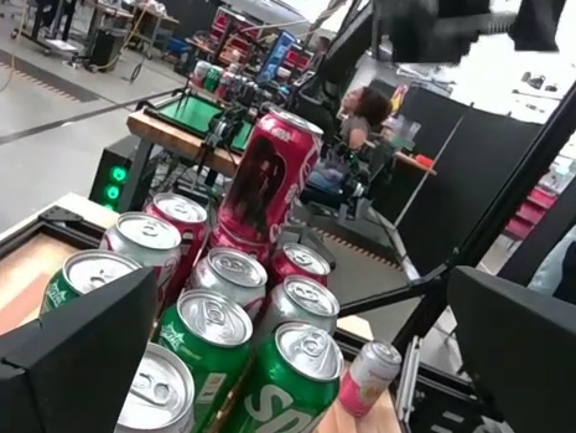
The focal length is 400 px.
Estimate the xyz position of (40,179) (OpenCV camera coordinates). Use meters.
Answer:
(-1.636, -0.245, 2.558)

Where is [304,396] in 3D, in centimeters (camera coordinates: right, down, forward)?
(1.0, 11.8, 26.4)

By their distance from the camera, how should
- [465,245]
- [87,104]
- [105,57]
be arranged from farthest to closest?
[105,57] > [87,104] > [465,245]

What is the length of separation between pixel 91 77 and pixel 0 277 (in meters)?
5.239

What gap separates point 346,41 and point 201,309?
0.500 meters

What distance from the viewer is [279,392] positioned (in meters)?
0.266

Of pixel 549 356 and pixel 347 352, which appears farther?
pixel 347 352

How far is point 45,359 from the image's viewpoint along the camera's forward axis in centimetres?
6.0

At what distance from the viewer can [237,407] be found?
0.287m

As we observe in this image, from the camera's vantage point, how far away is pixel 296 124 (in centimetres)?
35.1

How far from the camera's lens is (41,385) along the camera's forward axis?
0.194ft

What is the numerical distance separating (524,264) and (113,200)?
8.942 ft

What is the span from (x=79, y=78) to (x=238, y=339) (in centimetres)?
548.8

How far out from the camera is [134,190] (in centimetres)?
191.8

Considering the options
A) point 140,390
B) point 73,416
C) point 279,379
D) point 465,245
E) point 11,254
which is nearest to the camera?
point 73,416

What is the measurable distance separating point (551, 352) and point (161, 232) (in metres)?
0.301

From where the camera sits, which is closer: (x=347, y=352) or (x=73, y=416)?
(x=73, y=416)

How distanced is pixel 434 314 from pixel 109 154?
1.914m

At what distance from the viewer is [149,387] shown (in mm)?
198

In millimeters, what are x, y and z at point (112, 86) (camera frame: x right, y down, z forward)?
(-2275, -1679, 5057)

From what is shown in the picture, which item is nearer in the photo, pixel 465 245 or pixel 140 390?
pixel 140 390

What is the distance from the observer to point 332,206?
6.710ft

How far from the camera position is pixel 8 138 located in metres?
2.830
